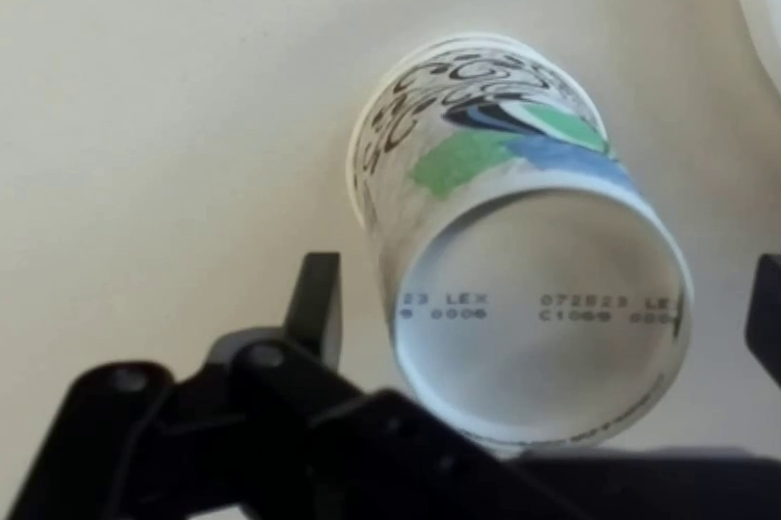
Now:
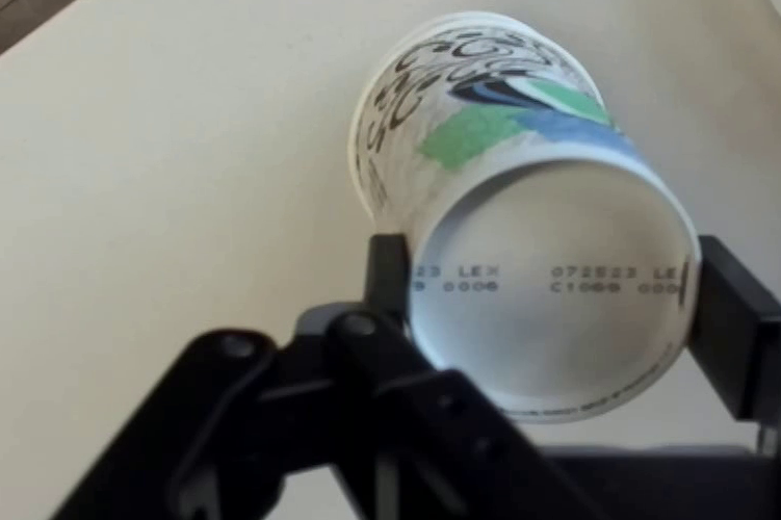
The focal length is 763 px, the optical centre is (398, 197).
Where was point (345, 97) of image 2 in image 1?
[299, 100]
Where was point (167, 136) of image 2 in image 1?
[102, 123]
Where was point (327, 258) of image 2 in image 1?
[264, 268]
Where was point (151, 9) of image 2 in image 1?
out of view
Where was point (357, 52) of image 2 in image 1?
[315, 54]
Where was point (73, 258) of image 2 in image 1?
out of view
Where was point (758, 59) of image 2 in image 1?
[734, 105]
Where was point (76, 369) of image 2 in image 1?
out of view
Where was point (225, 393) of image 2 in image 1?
on the gripper
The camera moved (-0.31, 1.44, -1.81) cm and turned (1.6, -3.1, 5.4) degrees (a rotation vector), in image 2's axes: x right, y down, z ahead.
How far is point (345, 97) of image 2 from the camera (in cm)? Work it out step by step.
Match in image 1: (299, 100)
Lens distortion: small
Corrected for the turn = (299, 100) rotated by (-1.6, 3.1, -5.4) degrees = (333, 130)
Parallax in y = 130 − 97 = 33 px
Pixels from centre = 130 − 197 = -67 px
Depth = (focal length × move down − pixels from centre × move ahead) ÷ parallax = (763 × 1.44 − (-67) × (-1.81)) ÷ 33 = (1098.72 − 121.27) ÷ 33 = 977.45 ÷ 33 = 29.6 cm
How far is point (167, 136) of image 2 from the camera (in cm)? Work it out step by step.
Match in image 1: (102, 123)
Lens distortion: small
Corrected for the turn = (102, 123) rotated by (-1.6, 3.1, -5.4) degrees = (144, 171)
Parallax in y = 171 − 136 = 35 px
Pixels from centre = 171 − 197 = -26 px
Depth = (focal length × move down − pixels from centre × move ahead) ÷ parallax = (763 × 1.44 − (-26) × (-1.81)) ÷ 35 = (1098.72 − 47.06) ÷ 35 = 1051.66 ÷ 35 = 30.0 cm
